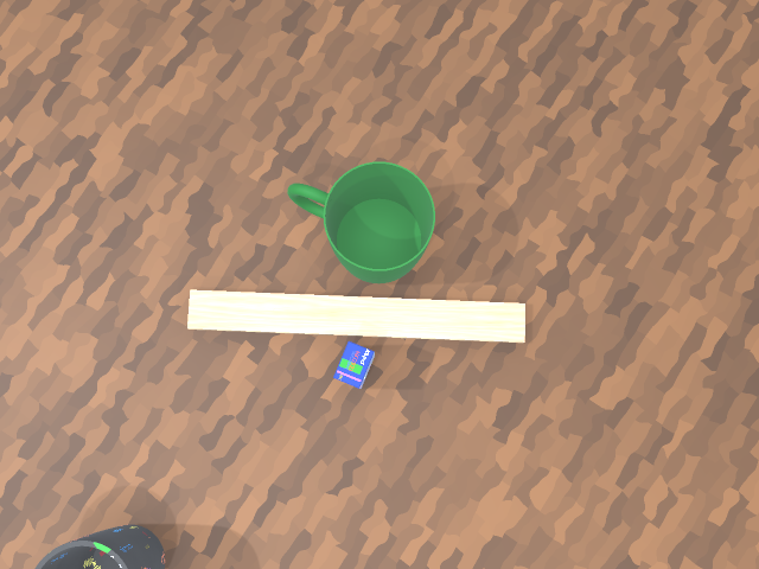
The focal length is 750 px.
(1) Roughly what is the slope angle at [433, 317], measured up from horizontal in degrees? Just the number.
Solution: 0
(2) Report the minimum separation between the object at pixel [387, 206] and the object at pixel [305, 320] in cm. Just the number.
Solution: 1.3
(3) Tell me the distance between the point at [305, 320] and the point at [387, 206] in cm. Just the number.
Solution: 12.7
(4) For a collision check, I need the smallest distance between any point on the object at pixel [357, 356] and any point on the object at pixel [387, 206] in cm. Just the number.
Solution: 5.5
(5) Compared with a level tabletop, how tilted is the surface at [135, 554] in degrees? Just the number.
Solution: 87
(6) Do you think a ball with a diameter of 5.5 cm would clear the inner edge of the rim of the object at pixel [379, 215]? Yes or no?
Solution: Yes.
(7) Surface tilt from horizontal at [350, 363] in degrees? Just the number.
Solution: 0
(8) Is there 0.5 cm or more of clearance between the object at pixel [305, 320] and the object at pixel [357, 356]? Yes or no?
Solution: Yes.
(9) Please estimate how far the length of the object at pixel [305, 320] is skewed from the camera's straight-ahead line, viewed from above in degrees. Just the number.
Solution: 89
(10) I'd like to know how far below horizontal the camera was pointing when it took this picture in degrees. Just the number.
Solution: 82
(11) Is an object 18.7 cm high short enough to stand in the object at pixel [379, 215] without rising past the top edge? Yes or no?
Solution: No.
